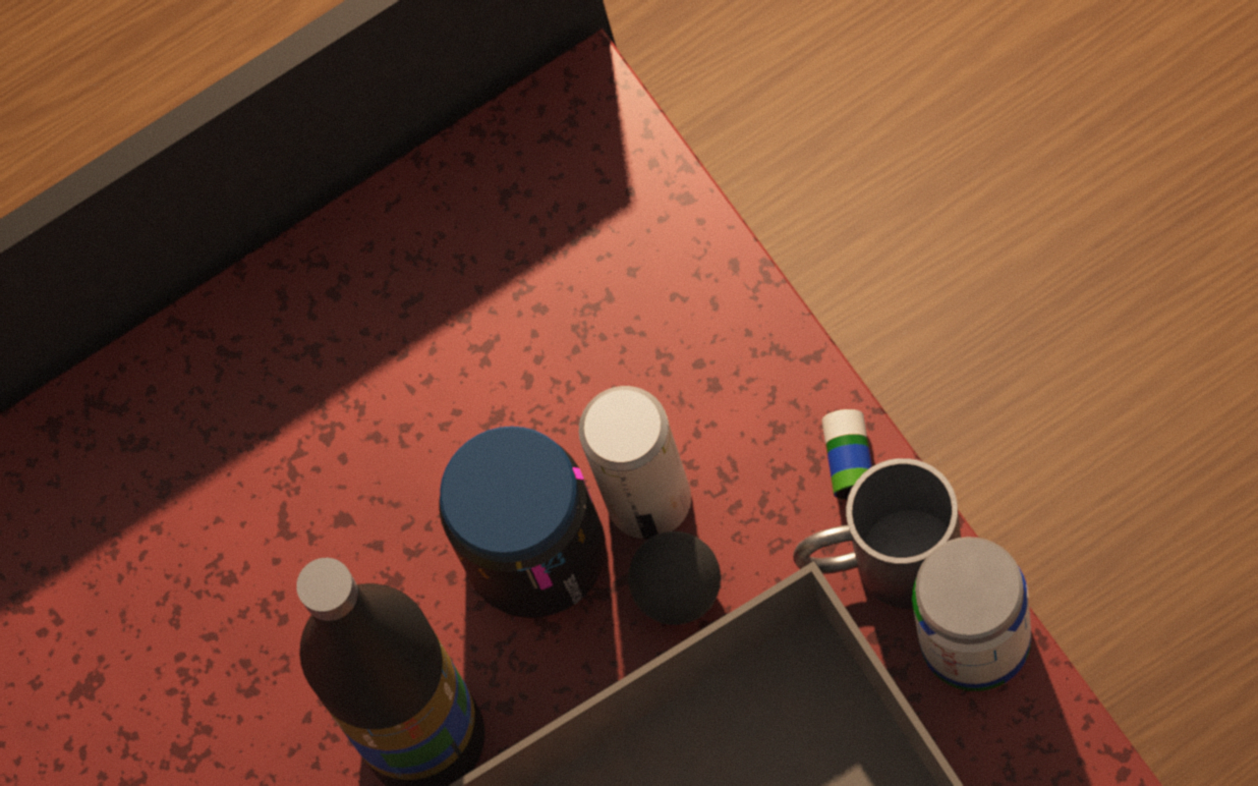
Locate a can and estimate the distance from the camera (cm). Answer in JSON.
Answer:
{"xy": [635, 462], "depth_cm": 212.5}

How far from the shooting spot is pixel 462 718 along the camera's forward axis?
7.035 ft

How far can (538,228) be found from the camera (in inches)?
91.84

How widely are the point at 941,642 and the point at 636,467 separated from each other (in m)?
0.205

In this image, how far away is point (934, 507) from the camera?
220.8 cm

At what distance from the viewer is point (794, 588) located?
7.077 ft

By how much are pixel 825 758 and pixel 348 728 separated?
0.296m

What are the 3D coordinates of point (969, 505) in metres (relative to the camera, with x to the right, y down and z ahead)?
(0.279, 0.092, 2.980)

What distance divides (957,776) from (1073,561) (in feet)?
2.643

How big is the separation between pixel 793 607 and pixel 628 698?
0.116m

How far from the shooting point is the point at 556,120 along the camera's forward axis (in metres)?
2.359

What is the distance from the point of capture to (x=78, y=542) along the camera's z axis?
229.4 cm

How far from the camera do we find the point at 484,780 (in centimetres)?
214.1

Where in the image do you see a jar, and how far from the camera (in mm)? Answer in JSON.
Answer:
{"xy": [972, 614], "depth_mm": 2094}

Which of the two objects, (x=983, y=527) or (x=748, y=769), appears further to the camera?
(x=983, y=527)

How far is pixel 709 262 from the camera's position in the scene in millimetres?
2309

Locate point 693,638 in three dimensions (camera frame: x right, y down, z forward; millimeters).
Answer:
(38, 145, 2142)

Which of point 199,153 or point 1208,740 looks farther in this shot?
point 1208,740

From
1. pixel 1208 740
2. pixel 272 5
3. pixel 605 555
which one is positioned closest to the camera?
pixel 605 555
